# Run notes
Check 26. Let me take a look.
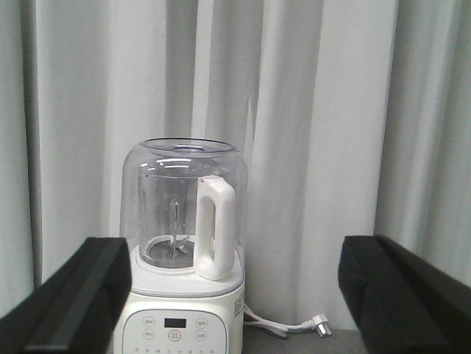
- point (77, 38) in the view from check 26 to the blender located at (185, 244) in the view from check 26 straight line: 0.393 m.
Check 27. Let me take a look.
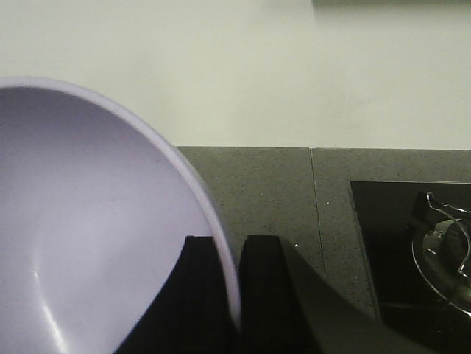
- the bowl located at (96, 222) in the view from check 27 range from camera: 0.161 m.
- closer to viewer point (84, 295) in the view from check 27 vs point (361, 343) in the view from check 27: Point (361, 343) in the view from check 27.
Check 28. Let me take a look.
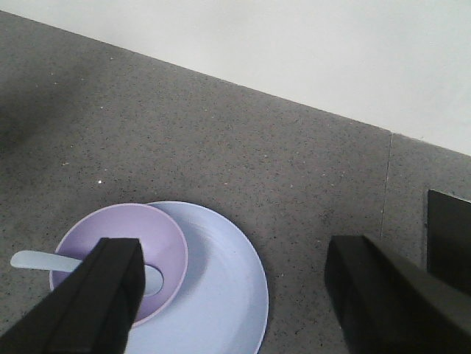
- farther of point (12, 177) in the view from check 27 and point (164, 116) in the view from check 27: Point (164, 116) in the view from check 27.
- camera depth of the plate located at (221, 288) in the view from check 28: 0.412 m.
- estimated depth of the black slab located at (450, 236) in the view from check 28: 0.492 m.
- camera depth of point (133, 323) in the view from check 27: 0.153 m.
